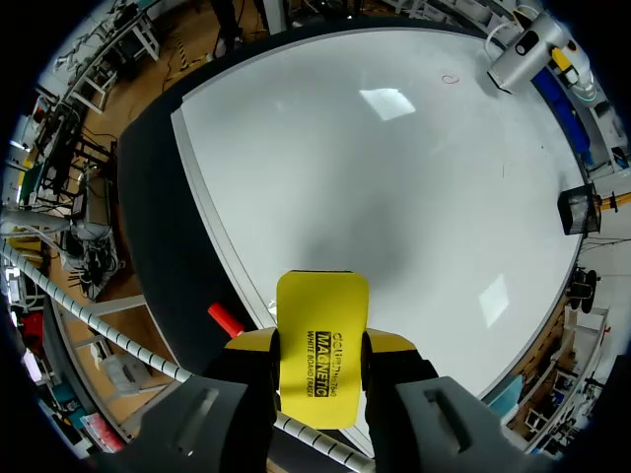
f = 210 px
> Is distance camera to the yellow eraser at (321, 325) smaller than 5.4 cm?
No.
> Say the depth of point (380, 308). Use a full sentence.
The distance from the camera to point (380, 308) is 17.5 cm.
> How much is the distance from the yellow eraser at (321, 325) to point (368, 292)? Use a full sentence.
Measured point to point, the yellow eraser at (321, 325) and point (368, 292) are 2.9 cm apart.
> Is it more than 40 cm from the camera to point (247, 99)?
No.
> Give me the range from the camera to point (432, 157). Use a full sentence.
Measured from the camera, point (432, 157) is 18.5 cm away.
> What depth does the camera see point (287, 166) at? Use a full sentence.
From the viewpoint of this photo, point (287, 166) is 18.4 cm away.
